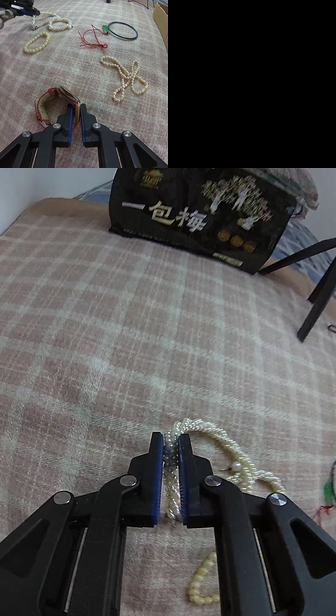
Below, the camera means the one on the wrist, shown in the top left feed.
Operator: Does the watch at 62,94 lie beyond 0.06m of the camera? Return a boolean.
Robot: true
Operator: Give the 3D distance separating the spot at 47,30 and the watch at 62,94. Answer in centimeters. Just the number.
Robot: 17.2
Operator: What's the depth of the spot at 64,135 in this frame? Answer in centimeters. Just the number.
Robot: 7.1
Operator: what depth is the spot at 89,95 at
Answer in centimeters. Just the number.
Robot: 13.3
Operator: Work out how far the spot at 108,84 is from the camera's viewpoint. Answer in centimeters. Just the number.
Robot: 13.8
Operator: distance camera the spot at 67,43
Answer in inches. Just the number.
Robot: 6.9
